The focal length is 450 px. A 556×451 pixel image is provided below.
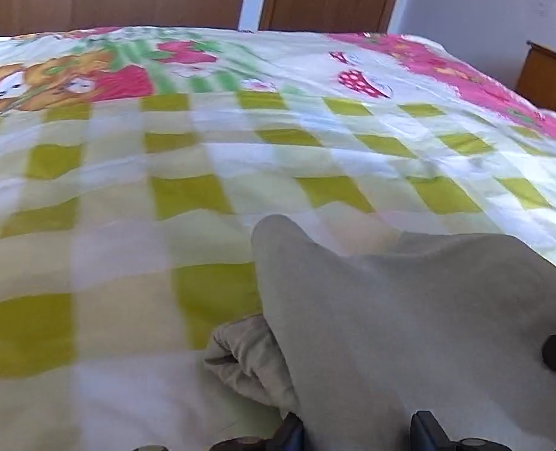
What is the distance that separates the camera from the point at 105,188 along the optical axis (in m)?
0.316

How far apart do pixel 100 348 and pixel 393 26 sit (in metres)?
3.213

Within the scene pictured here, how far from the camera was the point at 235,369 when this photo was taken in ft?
0.596

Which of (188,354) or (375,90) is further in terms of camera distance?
(375,90)

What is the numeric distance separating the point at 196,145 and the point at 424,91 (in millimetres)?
435

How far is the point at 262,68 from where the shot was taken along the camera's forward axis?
66.7cm

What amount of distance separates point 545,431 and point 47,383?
208 millimetres

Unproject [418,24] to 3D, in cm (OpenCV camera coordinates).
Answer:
(86.3, -140.3, 271.5)

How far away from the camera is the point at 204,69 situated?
0.577m

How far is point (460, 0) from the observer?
2321 millimetres

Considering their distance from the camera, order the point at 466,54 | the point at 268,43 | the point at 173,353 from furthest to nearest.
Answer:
the point at 466,54
the point at 268,43
the point at 173,353

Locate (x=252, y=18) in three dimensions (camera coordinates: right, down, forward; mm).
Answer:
(-199, -1249, 2495)

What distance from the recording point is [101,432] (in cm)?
15.8

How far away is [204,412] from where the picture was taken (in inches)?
6.87

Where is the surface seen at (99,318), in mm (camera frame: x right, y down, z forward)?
(-90, 42, 207)

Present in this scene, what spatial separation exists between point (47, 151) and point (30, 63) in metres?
0.411

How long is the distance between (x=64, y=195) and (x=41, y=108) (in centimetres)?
24.1

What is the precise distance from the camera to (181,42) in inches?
29.94

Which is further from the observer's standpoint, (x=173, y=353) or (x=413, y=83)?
(x=413, y=83)

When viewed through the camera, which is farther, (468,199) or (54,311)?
(468,199)

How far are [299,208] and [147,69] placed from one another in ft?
1.273

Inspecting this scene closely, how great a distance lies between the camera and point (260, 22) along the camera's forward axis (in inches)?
103.46

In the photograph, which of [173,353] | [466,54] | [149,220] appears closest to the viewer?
[173,353]
